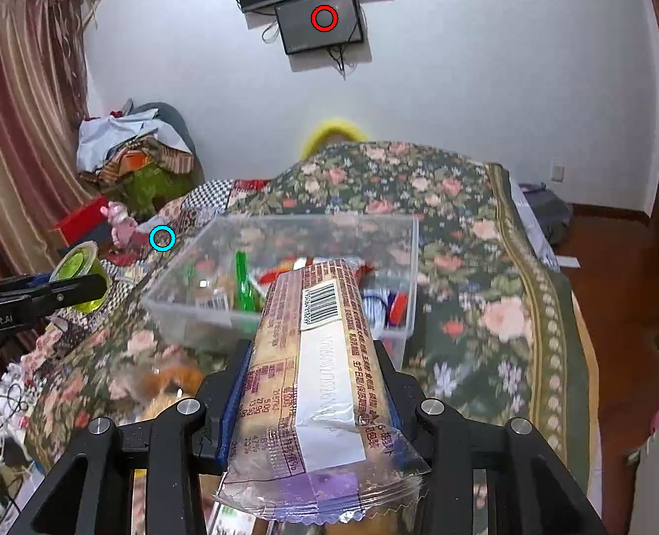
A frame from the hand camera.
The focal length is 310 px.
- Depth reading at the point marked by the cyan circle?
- 97.2cm.
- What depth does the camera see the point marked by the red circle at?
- It's about 107.4cm away.
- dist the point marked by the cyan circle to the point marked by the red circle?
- Roughly 121.1cm.
